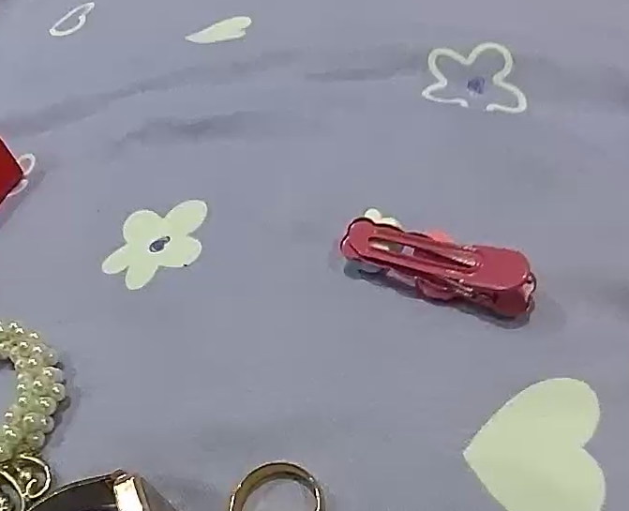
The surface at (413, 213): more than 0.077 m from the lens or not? yes
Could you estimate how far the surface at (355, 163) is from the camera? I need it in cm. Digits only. 21.1
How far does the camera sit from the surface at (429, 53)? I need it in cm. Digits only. 24.5
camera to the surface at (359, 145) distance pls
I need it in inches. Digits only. 8.5
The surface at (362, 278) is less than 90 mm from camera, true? no
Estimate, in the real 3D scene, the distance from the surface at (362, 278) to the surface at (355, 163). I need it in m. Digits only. 0.053
